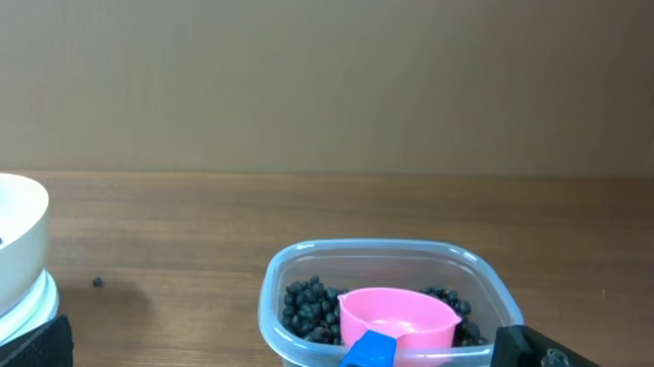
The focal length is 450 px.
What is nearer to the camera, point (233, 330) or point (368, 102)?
point (233, 330)

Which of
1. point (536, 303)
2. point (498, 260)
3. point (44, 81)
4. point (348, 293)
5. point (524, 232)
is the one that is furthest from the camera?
point (44, 81)

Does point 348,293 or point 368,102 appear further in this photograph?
point 368,102

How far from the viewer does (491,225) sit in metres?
0.53

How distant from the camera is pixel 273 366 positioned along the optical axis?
0.32 meters

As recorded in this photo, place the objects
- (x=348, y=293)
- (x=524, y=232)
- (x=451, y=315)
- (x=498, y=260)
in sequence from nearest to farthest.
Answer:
(x=451, y=315) < (x=348, y=293) < (x=498, y=260) < (x=524, y=232)

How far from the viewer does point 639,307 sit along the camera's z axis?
1.339 ft

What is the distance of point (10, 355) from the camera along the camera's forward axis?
0.07 metres

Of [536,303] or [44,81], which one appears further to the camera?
[44,81]

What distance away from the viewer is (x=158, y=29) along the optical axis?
1.795ft

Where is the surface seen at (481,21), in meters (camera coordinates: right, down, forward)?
(0.191, -0.202, 0.569)

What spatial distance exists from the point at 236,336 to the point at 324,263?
0.09m

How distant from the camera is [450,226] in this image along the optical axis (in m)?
0.52

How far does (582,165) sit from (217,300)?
553mm

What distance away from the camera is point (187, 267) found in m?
0.42

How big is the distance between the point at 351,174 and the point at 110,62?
0.36 m

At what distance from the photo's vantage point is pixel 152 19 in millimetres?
541

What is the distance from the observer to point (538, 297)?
1.355ft

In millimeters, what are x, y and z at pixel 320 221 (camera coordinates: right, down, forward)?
(-9, 44, 519)

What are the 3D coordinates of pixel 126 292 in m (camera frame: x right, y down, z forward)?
(-0.180, 0.098, 0.384)

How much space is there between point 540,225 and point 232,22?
44.3 centimetres

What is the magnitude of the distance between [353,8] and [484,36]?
0.561 feet

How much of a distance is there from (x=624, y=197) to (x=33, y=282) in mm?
678
